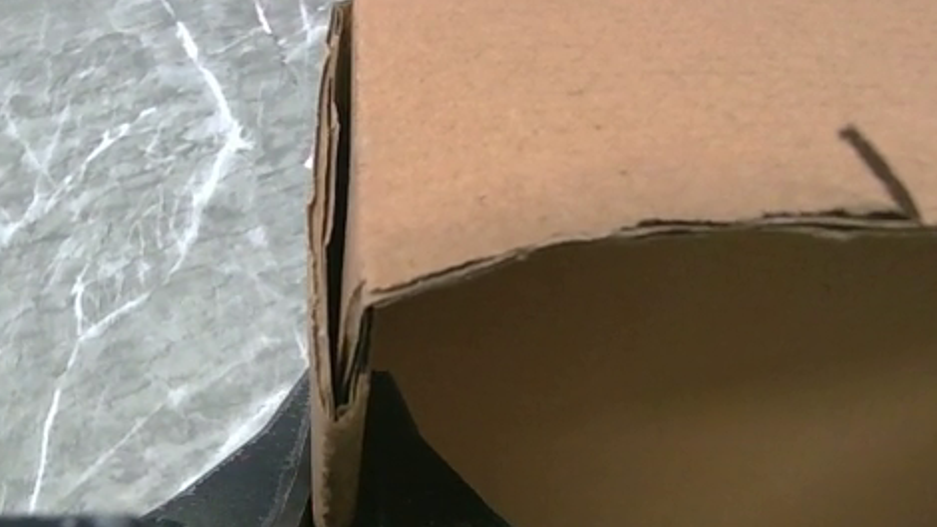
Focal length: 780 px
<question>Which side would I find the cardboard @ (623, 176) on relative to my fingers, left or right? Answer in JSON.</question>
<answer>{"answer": "right"}</answer>
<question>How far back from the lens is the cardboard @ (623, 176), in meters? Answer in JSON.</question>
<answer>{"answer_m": 0.081}</answer>
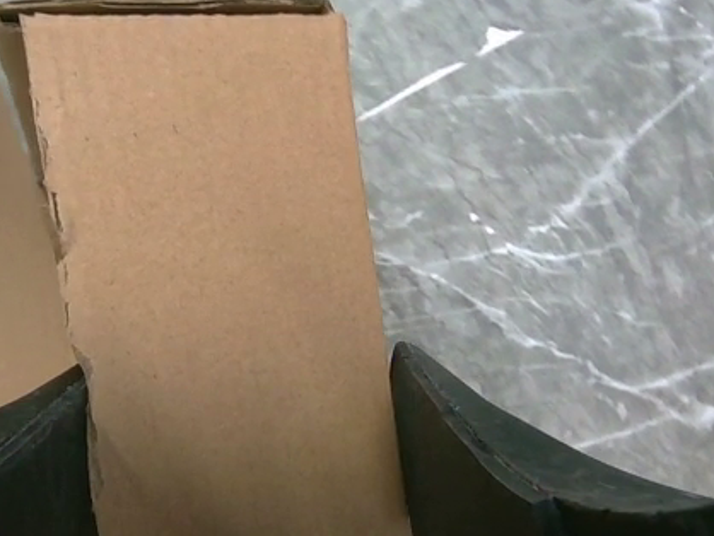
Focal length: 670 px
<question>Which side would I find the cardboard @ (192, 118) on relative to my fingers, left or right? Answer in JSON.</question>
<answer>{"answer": "left"}</answer>
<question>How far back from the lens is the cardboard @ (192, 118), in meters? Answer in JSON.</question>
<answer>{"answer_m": 0.121}</answer>
